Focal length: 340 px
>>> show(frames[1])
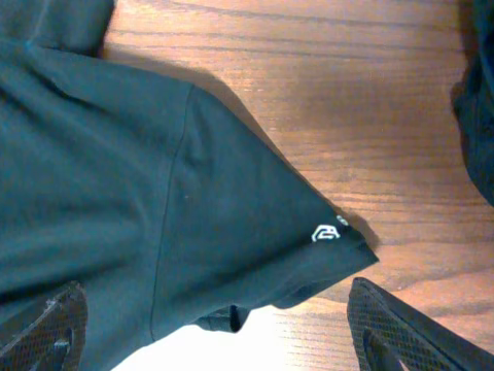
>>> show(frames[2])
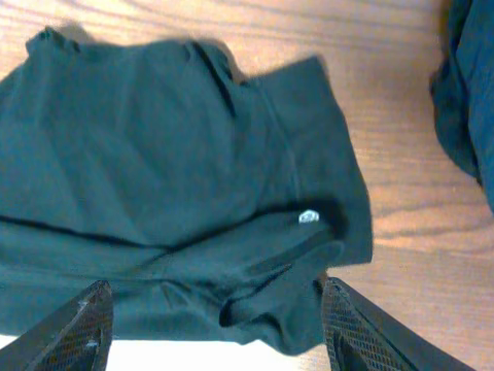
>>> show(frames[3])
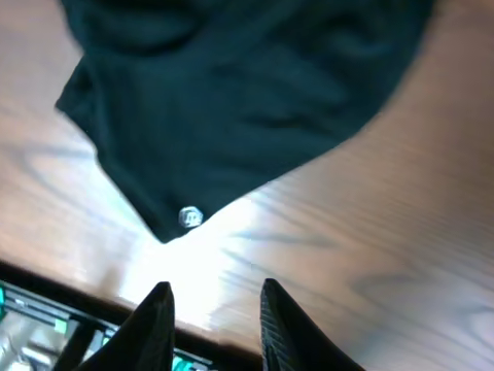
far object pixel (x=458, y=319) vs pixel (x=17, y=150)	pixel (x=458, y=319)
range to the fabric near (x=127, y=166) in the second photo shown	35 cm
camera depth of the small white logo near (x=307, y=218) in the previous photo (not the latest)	31 cm
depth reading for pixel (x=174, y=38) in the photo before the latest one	36 cm
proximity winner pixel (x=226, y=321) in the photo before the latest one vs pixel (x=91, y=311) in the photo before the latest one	pixel (x=91, y=311) in the photo before the latest one
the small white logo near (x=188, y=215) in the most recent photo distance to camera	29 cm
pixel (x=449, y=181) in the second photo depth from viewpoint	33 cm
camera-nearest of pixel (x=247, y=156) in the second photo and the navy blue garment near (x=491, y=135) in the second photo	the navy blue garment near (x=491, y=135) in the second photo
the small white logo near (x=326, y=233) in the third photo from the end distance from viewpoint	24 cm
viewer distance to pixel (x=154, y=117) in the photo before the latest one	35 cm
